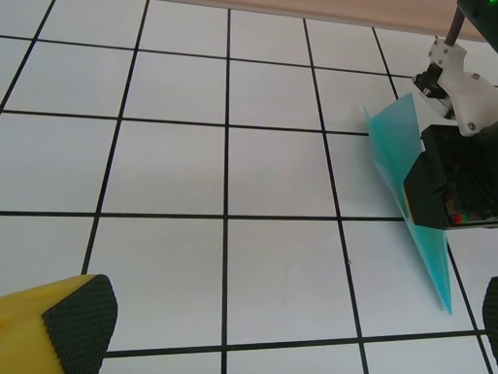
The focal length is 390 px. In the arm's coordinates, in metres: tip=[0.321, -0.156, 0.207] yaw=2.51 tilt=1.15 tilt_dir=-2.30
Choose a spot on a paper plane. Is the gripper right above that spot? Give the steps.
Paper plane: pixel (434, 258)
Where the gripper would land: below the image
Offset right in the image: about 0.159 m
Offset up in the image: about 0.101 m
Image right, in the arm's axes = (cos(yaw), sin(yaw)) = (cos(2.51), sin(2.51)) = (-0.807, 0.590)
Image up, in the arm's axes = (-sin(yaw), cos(yaw)) = (-0.590, -0.807)
Move = offset right * image right + offset up * image up = 0.159 * (-0.807, 0.590) + 0.101 * (-0.590, -0.807) = (-0.188, 0.012) m
Target = tip + move = (0.321, -0.156) + (-0.188, 0.012) = (0.133, -0.144) m
Length of the move = sqrt((-0.188)^2 + 0.012^2) = 0.188 m
Lined up (within 0.02 m)? 0.188 >= 0.02, so no
